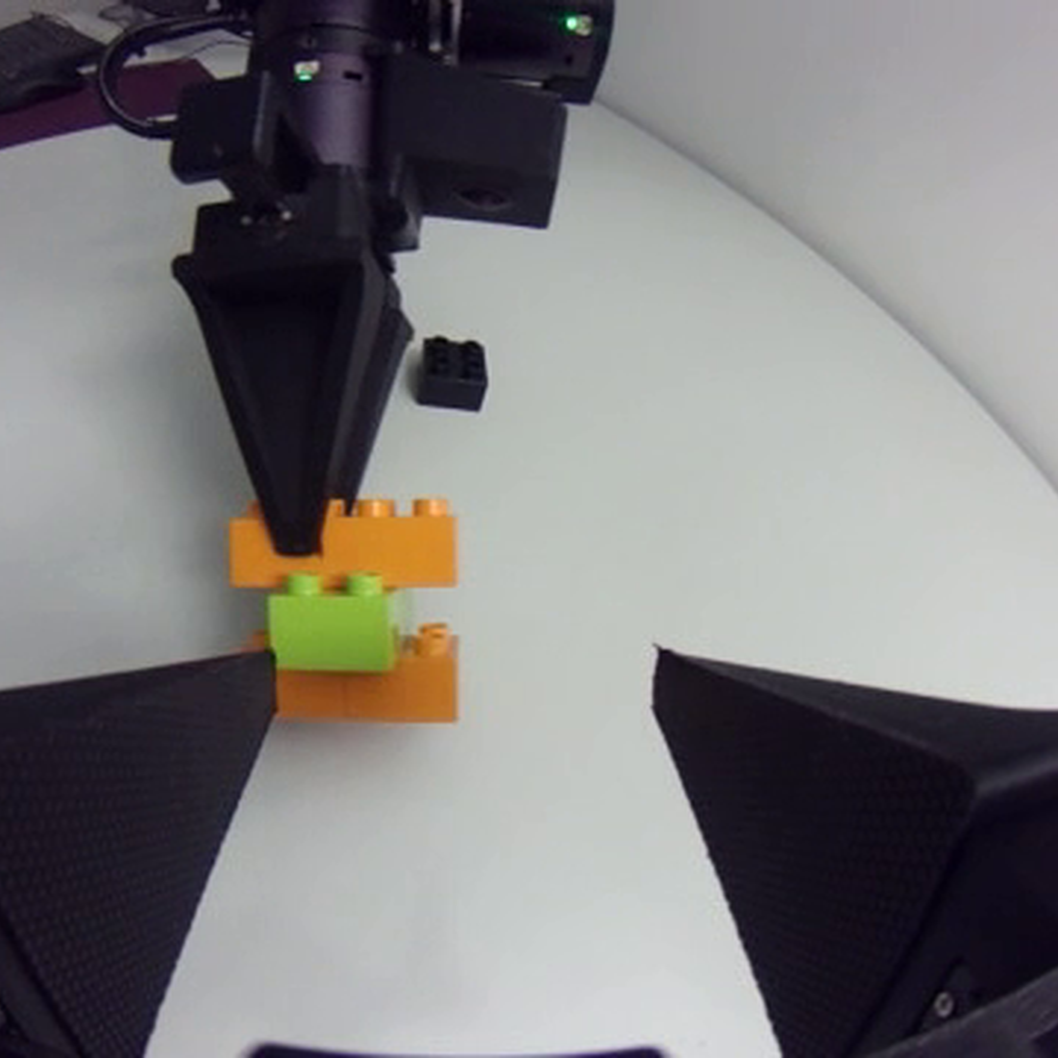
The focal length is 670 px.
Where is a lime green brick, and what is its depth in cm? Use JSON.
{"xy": [342, 624], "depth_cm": 16.4}
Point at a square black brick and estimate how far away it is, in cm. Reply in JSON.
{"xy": [451, 371], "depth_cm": 31.8}
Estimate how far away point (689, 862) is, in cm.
20.4
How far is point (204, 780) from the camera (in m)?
0.086
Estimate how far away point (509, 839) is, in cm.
20.1
